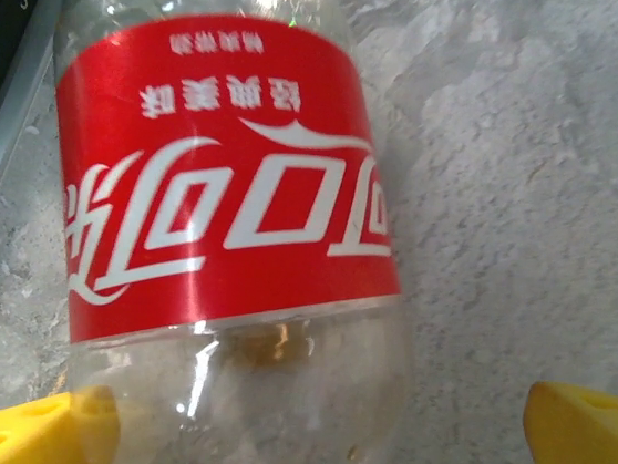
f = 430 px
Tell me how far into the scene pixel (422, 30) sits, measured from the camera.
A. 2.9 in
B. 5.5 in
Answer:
B
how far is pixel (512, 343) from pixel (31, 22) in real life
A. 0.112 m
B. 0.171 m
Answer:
B
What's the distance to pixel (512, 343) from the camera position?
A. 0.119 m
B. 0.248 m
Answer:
A
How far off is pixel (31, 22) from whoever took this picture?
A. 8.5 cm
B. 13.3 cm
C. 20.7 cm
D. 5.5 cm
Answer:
B
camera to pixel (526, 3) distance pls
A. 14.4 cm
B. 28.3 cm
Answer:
A
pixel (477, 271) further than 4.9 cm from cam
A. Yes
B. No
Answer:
A
